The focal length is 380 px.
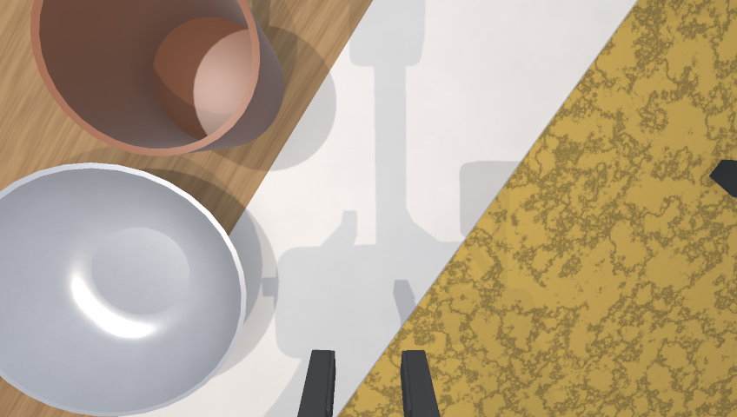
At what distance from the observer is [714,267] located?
1.283 metres

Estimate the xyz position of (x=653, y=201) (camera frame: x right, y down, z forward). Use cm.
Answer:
(90.1, -2.3, 120.8)

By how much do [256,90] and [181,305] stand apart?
180mm

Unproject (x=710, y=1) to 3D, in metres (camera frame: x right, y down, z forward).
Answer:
(0.993, -0.602, 1.108)

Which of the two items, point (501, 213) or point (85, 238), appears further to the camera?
point (501, 213)

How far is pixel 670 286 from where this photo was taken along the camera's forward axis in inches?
50.23

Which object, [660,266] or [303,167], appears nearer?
[303,167]

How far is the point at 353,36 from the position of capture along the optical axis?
0.829 ft

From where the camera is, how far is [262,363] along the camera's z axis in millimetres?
289

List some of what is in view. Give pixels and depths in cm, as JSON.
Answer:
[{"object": "bowl", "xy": [113, 290], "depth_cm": 26.1}, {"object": "mug", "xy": [159, 71], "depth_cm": 23.9}]

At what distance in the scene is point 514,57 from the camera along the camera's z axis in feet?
0.880

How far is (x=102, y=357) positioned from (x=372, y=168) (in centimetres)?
22.2

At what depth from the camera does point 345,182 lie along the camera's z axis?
0.270 m

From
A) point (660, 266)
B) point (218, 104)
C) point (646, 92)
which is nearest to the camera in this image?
point (218, 104)

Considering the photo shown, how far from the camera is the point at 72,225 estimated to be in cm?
24.4

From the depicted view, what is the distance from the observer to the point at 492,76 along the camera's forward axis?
0.269m

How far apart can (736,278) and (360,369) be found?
63.67 inches

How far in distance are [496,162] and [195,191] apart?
21.4 cm
